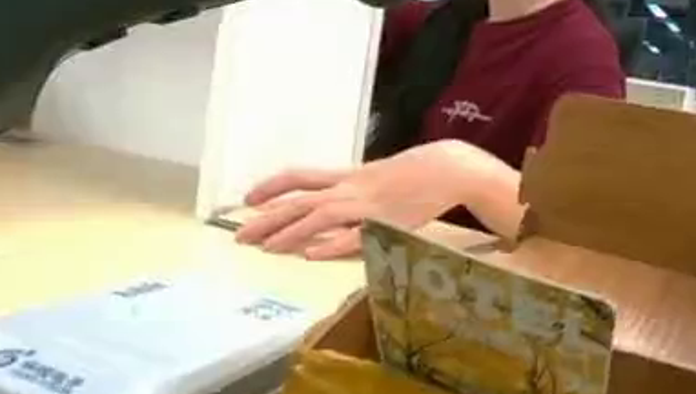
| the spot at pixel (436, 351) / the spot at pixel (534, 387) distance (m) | 0.022 |
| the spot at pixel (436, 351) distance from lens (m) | 0.162 |
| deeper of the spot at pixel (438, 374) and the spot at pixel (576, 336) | spot at pixel (438, 374) |
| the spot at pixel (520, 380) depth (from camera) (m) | 0.151 |
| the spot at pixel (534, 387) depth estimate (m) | 0.149 |
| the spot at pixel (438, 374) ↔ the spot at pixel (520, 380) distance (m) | 0.020 |
